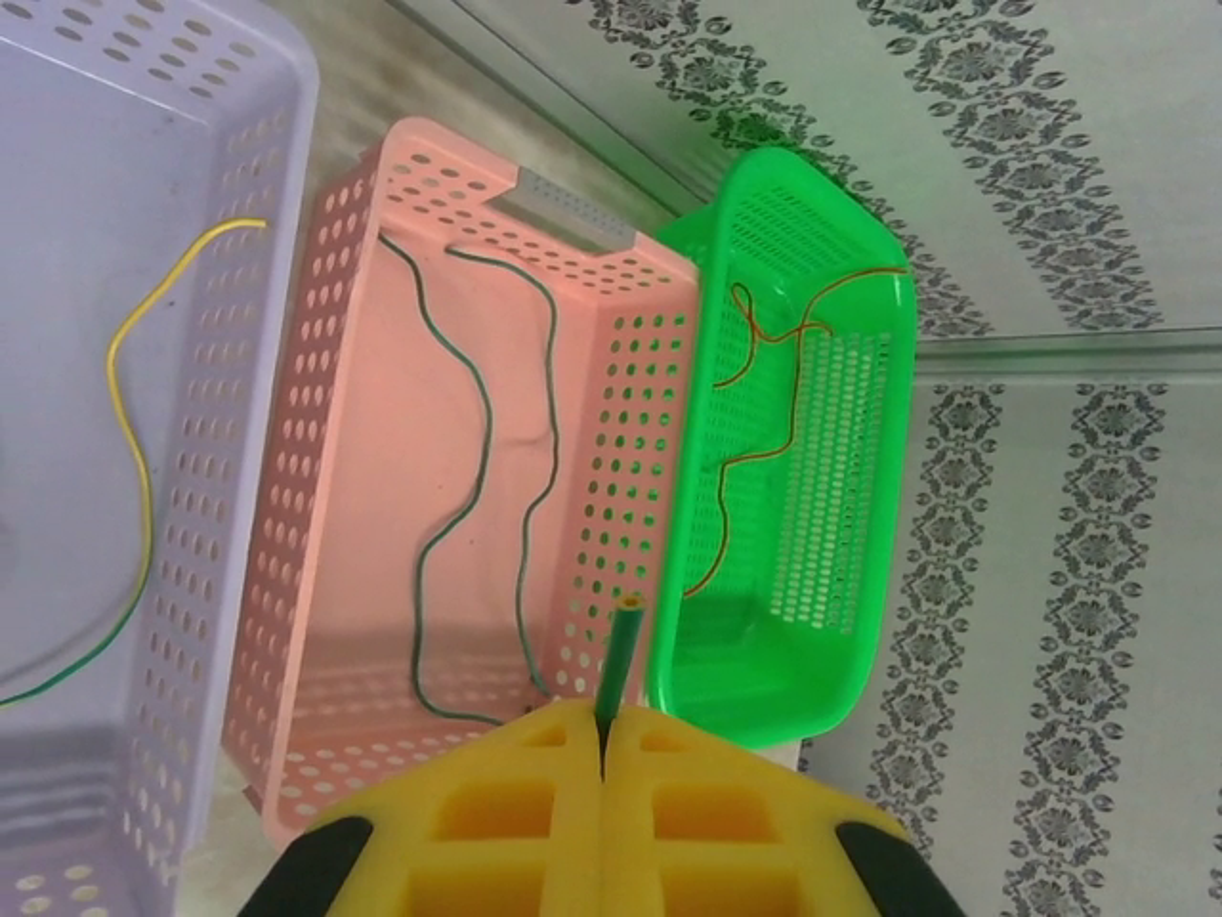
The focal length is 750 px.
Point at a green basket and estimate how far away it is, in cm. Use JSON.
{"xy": [760, 660], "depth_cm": 60.6}
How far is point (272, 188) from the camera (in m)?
0.277
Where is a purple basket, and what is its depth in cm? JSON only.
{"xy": [159, 115], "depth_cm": 30.6}
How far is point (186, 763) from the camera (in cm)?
26.8
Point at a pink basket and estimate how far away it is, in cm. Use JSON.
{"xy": [371, 459], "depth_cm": 38.5}
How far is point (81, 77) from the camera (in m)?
0.287
